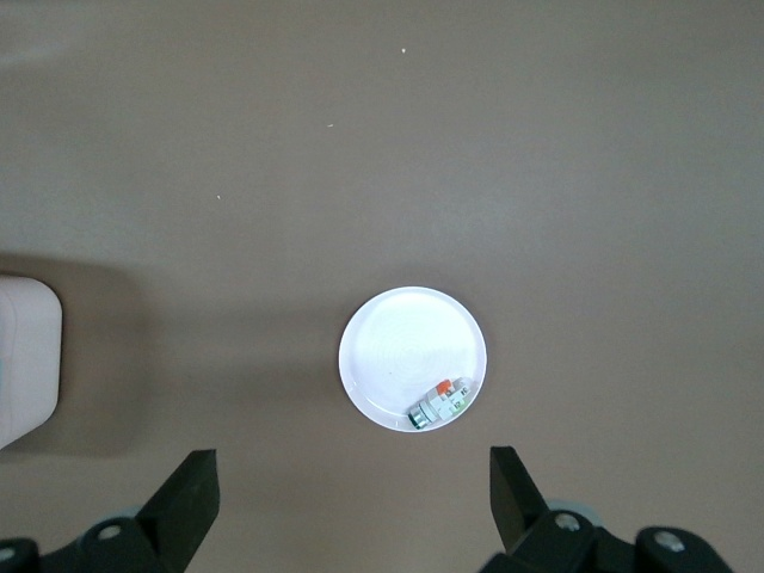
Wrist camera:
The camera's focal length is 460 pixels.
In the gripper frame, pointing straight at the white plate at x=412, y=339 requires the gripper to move down.
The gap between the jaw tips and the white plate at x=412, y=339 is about 427 mm.
